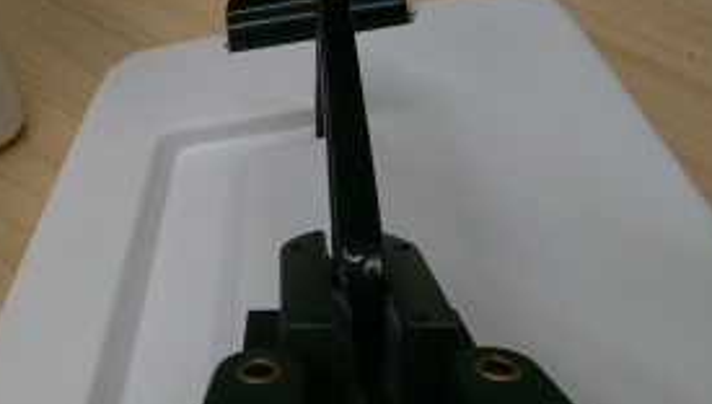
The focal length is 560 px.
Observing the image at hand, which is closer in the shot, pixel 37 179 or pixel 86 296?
pixel 86 296

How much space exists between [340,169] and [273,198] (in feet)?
0.359

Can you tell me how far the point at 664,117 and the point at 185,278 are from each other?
187 millimetres

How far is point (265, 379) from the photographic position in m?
0.067

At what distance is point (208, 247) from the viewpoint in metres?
0.189

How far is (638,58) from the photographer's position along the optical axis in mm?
243

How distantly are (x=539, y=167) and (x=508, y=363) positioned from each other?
0.431 feet

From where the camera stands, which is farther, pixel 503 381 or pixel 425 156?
pixel 425 156

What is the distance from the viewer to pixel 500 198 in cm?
18.8

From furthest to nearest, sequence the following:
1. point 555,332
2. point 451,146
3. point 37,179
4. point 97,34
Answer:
point 97,34 → point 37,179 → point 451,146 → point 555,332

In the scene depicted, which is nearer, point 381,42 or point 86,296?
point 86,296

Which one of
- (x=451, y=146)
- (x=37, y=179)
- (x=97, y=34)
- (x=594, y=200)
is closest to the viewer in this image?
(x=594, y=200)

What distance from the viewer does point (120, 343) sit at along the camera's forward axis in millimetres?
164

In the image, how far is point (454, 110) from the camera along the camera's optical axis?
0.213 metres

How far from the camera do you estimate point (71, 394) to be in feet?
0.484

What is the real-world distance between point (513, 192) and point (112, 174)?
141 millimetres

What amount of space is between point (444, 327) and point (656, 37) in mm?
222

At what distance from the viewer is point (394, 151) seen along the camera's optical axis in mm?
205

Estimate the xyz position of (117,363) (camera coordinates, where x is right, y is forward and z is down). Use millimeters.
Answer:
(-71, 159, 48)

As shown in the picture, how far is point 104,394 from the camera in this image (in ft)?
0.499

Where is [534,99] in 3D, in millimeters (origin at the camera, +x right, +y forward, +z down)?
(63, 212, -36)

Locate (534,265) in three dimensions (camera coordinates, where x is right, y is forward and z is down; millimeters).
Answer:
(52, 172, 19)

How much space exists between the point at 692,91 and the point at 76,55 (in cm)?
27.0
